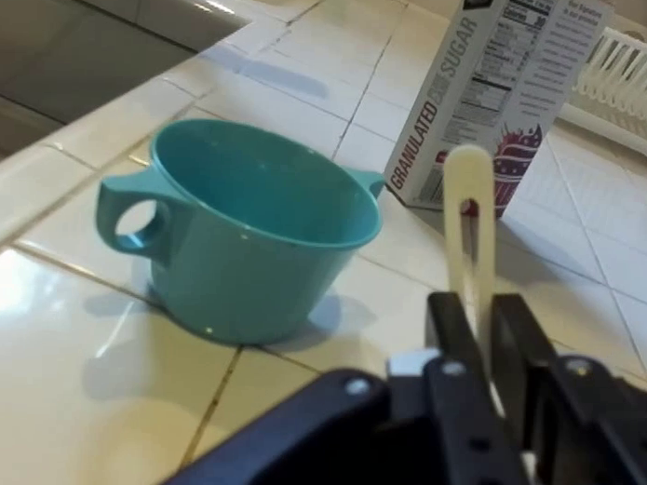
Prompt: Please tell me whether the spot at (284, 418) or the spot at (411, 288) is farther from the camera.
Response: The spot at (411, 288)

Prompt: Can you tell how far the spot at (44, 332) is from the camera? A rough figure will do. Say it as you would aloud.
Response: Twenty-five centimetres

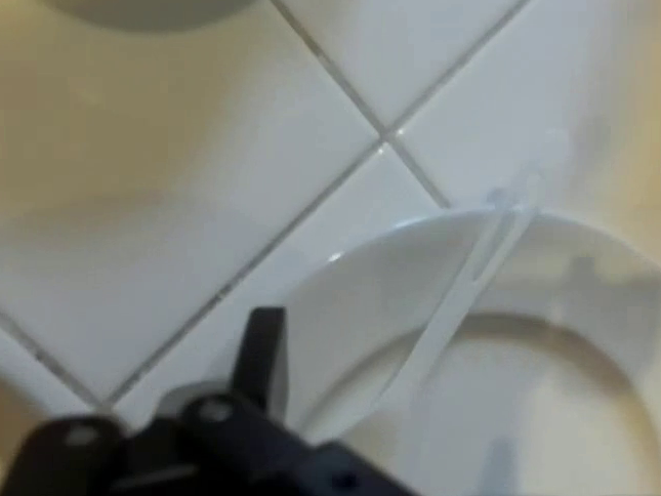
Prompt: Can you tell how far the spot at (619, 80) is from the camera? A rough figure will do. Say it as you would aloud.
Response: Twenty-six centimetres

